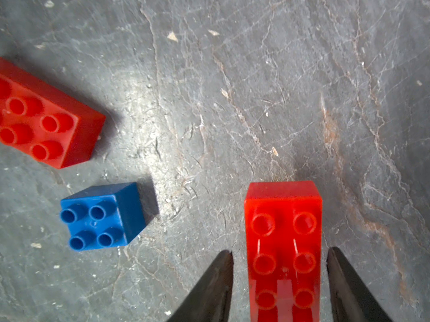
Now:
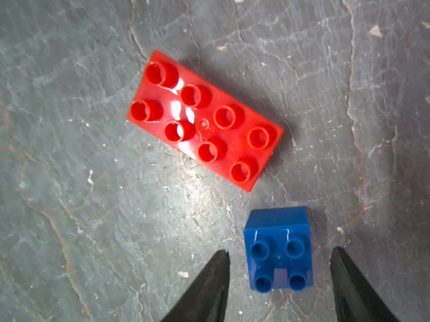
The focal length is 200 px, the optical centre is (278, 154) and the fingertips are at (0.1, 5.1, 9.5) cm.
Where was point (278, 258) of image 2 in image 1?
[86, 222]
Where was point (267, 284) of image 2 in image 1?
[80, 242]
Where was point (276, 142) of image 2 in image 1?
[75, 127]
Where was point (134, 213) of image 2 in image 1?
out of view
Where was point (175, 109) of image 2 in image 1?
out of view
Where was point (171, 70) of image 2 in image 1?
out of view
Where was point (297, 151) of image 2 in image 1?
[122, 136]
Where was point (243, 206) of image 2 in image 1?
[82, 184]
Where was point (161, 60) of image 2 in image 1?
out of view
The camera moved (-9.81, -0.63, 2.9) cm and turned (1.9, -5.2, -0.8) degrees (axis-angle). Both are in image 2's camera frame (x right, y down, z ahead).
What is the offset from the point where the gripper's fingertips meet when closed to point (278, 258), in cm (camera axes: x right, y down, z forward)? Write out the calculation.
Match in image 1: (86, 222)
Lens distortion: small
Corrected for the turn = (86, 222) rotated by (-1.9, 5.2, 0.8) degrees = (115, 221)
Parallax in x = 115 − 278 = -163 px
Pixels from centre = 115 − 278 = -163 px
Depth = (focal length × move right − pixels from centre × move ahead) / parallax = (200 × (-9.81) − (-163) × 2.9) / (-163) = (-1962 − (-472.7)) / (-163) = -1489.3 / (-163) = 9.1 cm
Right of the camera ≈ 0.0 cm
Down from the camera ≈ 4.5 cm
From the fingertips = (right, down, depth) − fingertips = (0.0, 4.5, 9.1) − (0.1, 5.1, 9.5) = (-0.1, -0.6, -0.4) cm
Between the fingers? yes
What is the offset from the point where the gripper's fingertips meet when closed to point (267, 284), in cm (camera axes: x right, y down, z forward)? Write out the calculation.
Match in image 1: (80, 242)
Lens distortion: small
Corrected for the turn = (80, 242) rotated by (-1.9, 5.2, 0.8) degrees = (110, 240)
Parallax in x = 110 − 267 = -157 px
Pixels from centre = 110 − 278 = -168 px
Depth = (focal length × move right − pixels from centre × move ahead) / parallax = (200 × (-9.81) − (-168) × 2.9) / (-157) = (-1962 − (-487.2)) / (-157) = -1474.8 / (-157) = 9.4 cm
Right of the camera ≈ -0.5 cm
Down from the camera ≈ 5.7 cm
From the fingertips = (right, down, depth) − fingertips = (-0.5, 5.7, 9.4) − (0.1, 5.1, 9.5) = (-0.6, 0.6, -0.1) cm
Between the fingers? yes
